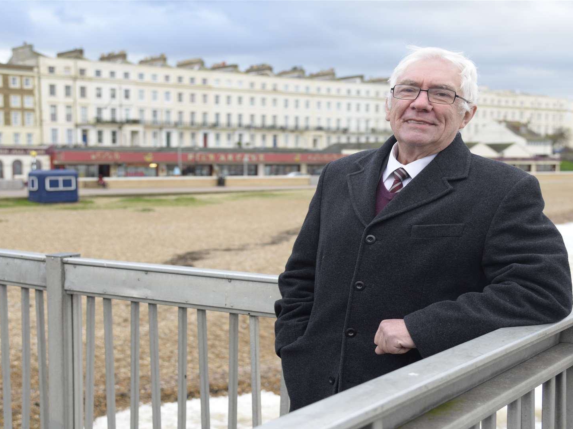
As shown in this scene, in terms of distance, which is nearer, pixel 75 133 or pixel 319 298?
pixel 319 298

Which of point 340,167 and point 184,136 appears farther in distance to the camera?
point 184,136

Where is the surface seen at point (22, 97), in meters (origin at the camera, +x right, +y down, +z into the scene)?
(-24.90, -11.02, 62.53)

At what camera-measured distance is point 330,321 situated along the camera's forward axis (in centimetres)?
193

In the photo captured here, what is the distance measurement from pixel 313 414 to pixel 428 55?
1192 millimetres

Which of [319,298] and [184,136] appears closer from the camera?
[319,298]

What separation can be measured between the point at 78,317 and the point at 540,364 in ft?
5.81

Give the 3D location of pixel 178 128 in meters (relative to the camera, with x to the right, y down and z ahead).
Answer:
(-11.69, -9.36, 71.97)

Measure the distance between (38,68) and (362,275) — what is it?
67663 mm

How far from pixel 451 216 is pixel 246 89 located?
78.1 m

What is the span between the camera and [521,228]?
1705 millimetres

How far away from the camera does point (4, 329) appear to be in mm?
2761

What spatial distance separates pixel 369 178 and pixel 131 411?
4.51 feet

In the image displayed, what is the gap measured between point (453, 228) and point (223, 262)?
37.6 feet

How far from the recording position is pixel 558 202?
30.0 meters

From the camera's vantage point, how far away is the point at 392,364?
1.81m

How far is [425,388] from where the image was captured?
1.22 metres

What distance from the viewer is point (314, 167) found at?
68.1 meters

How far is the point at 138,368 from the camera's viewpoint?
8.40 ft

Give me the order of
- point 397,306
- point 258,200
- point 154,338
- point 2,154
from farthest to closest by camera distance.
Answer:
point 2,154 > point 258,200 > point 154,338 > point 397,306

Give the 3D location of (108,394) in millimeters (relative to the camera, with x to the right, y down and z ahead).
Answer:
(-675, 684, 2517)

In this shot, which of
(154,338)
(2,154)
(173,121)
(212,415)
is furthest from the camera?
(173,121)

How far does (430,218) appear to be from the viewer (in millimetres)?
1769
